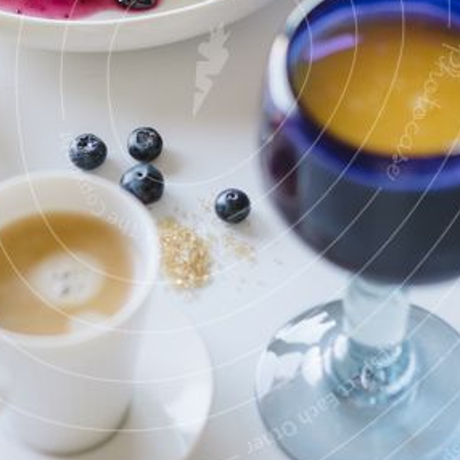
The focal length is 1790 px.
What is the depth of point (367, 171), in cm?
52.4
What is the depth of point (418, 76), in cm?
55.9
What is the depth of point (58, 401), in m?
0.603
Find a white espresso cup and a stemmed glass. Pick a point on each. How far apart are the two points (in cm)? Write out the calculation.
White espresso cup: pixel (45, 365), depth ≈ 58.6 cm
Stemmed glass: pixel (391, 243), depth ≈ 54.0 cm
Offset across the image ≈ 11.7 cm
Depth offset = 58.6 − 54.0 = 4.6 cm
Total distance = √(offset across the image² + depth offset²) = √(11.7² + 4.6²) = 12.6 cm
